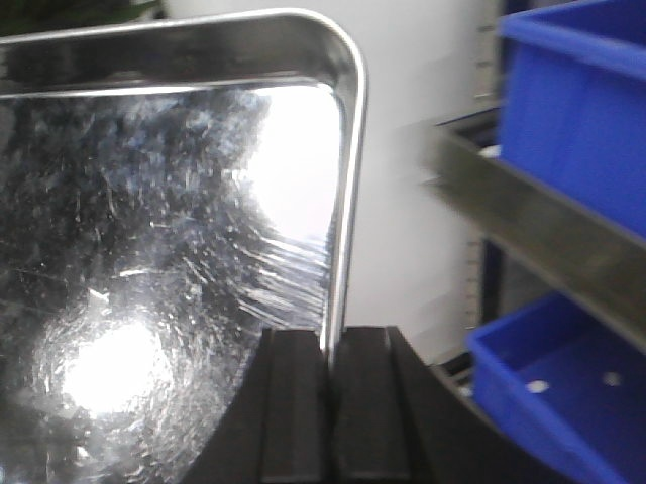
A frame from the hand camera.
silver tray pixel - (152, 253)
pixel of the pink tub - can't see any pink tub
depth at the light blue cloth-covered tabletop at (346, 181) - no light blue cloth-covered tabletop visible
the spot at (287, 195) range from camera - 7.1 in
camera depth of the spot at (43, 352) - 7.4 in
